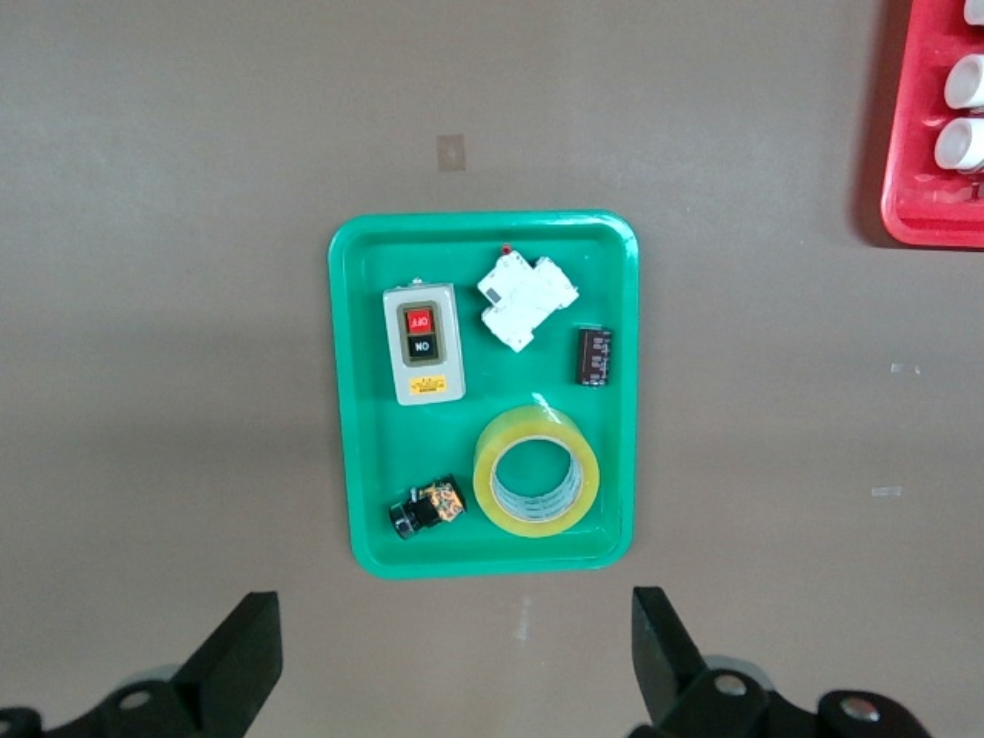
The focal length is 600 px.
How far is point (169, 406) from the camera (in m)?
0.54
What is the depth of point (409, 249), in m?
0.52
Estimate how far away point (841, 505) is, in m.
0.59
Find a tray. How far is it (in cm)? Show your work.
Location: (480, 220)
Endpoints: (482, 213), (493, 574)
Size in the image = √((493 − 482)² + (574 − 213)²) = 361 px
Physical size ≈ 33.0 cm
Depth = focal length × physical size ÷ size in the image = 600 × 33.0 ÷ 361 = 54.8 cm
